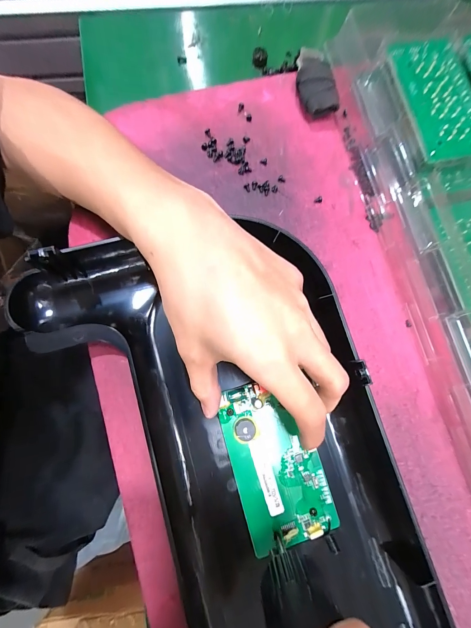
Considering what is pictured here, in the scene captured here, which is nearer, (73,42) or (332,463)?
(332,463)

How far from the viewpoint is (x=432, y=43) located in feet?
0.75

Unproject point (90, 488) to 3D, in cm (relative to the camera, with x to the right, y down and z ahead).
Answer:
(-17.0, 20.4, 33.3)

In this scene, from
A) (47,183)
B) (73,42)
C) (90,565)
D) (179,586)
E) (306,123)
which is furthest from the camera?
(90,565)

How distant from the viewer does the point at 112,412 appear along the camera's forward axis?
201 millimetres

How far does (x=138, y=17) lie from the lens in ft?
0.88

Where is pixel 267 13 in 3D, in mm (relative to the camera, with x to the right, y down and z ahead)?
(30, -288, 273)

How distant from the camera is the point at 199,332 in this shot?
0.503 ft

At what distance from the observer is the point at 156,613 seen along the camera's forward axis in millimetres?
183

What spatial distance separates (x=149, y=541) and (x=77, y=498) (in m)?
0.19

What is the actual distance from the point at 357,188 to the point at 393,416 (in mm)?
193

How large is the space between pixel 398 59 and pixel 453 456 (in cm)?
31.0

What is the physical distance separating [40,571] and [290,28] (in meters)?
0.61

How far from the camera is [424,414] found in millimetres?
219

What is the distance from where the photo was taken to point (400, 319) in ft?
0.77

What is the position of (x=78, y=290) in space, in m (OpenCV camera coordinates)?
(-0.113, -0.017, 0.204)

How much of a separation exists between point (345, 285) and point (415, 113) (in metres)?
0.14

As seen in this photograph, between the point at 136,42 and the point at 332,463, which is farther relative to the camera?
the point at 136,42

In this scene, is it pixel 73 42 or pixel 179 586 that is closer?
pixel 179 586

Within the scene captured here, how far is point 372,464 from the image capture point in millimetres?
233

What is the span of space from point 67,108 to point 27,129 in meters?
0.03

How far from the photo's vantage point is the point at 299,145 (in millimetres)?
255

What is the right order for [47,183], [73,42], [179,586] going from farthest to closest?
[73,42] > [47,183] > [179,586]
